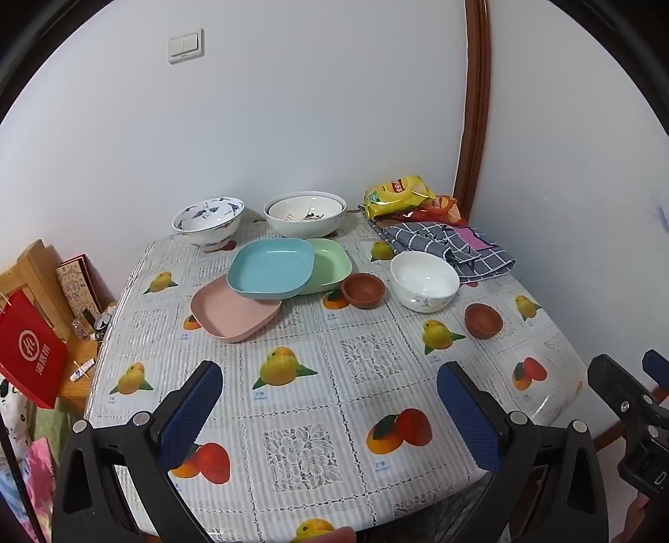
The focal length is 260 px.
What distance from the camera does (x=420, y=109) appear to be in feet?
1.893

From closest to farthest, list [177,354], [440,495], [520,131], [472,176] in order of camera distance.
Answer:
[440,495], [177,354], [520,131], [472,176]

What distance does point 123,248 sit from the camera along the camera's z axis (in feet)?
1.959

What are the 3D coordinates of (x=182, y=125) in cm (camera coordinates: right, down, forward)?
(-37.2, -41.4, 46.5)

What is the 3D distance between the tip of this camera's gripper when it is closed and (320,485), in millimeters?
200

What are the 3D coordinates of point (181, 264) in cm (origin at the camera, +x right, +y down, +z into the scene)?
(-34.1, -6.0, 51.8)

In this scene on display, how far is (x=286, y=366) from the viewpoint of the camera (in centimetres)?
34.1

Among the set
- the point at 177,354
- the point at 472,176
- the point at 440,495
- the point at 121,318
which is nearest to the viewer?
the point at 440,495

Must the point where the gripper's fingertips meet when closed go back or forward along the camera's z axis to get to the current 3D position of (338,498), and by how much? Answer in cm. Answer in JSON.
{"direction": "forward", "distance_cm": 8.0}

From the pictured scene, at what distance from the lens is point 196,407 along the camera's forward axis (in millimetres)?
82

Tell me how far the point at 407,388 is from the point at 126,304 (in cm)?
55.2

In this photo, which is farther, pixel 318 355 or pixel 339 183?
pixel 339 183

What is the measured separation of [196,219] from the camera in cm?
58.6

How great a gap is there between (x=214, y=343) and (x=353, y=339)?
21.5cm

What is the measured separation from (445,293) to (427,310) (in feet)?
0.177

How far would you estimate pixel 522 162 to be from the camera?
0.494m

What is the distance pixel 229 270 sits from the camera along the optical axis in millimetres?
407

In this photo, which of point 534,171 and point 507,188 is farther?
point 507,188

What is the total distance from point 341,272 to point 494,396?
34.9cm

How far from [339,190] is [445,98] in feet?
1.496

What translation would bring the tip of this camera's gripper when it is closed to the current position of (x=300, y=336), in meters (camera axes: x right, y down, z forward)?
(-0.045, 0.034, 0.253)

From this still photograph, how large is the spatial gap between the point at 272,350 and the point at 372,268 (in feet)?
0.855

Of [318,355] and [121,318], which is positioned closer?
[318,355]

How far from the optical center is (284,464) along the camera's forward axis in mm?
239

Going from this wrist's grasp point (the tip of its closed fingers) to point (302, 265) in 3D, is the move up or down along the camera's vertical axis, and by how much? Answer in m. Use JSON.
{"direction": "up", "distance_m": 0.078}

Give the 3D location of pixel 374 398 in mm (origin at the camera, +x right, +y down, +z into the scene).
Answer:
(56, 138, 306)

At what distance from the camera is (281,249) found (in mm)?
470
